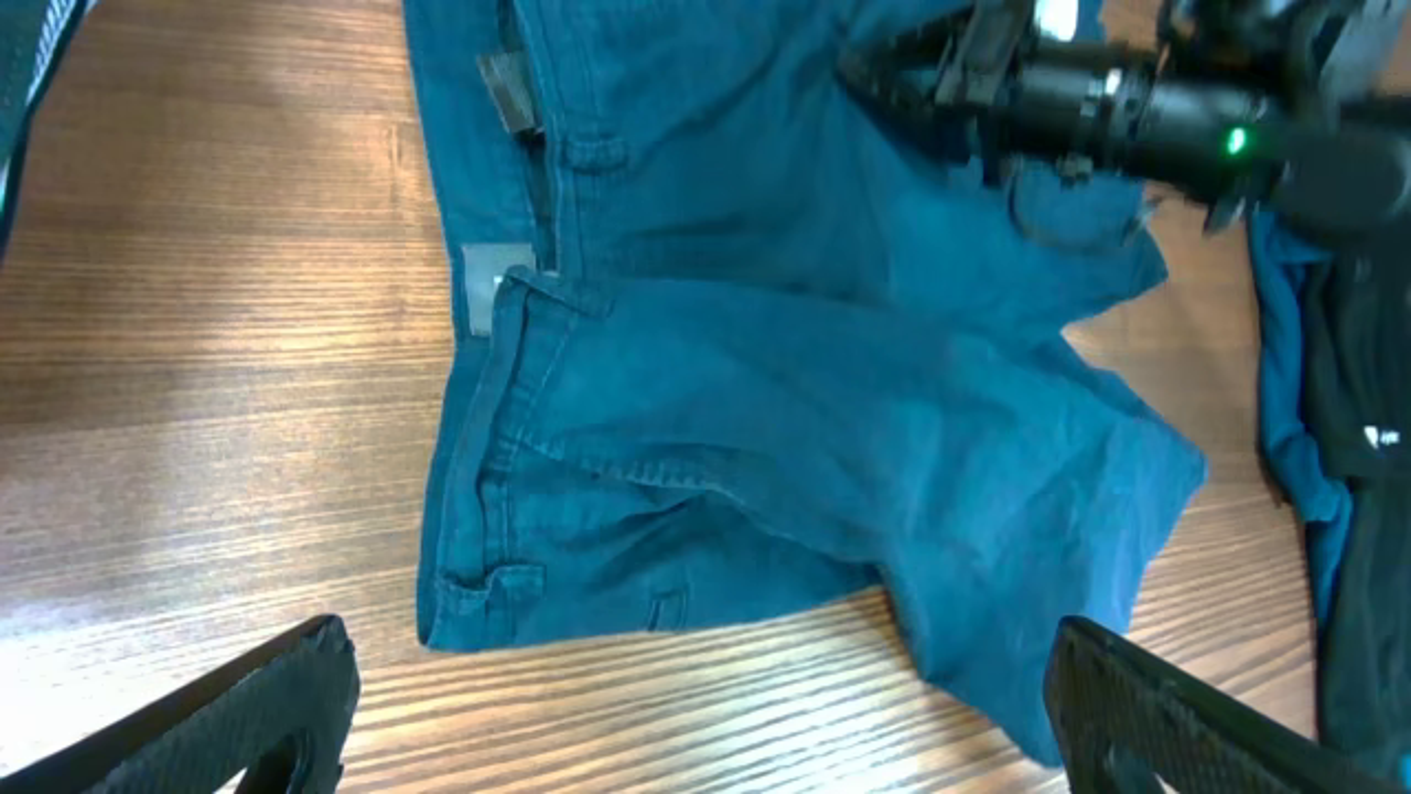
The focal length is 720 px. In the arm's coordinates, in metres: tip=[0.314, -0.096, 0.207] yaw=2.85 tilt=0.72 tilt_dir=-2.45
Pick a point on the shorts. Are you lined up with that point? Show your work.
Shorts: pixel (770, 395)
Where the gripper would land if lowered vertically: (484, 550)
Gap right in the picture ≈ 0.117 m
Gap up in the picture ≈ 0.062 m
Picture right, in the arm's axes = (cos(yaw), sin(yaw)) = (cos(2.85), sin(2.85)) = (-0.958, 0.287)
Picture up, in the arm's axes = (-sin(yaw), cos(yaw)) = (-0.287, -0.958)
Move = gap right · picture right + gap up · picture up = 0.117 · (-0.958, 0.287) + 0.062 · (-0.287, -0.958) = (-0.130, -0.026) m
Target = tip + move = (0.314, -0.096) + (-0.130, -0.026) = (0.184, -0.122) m
Distance to move = √((-0.130)² + (-0.026)²) = 0.133 m
Lined up (within 0.02 m)? 0.133 ≥ 0.02, so no
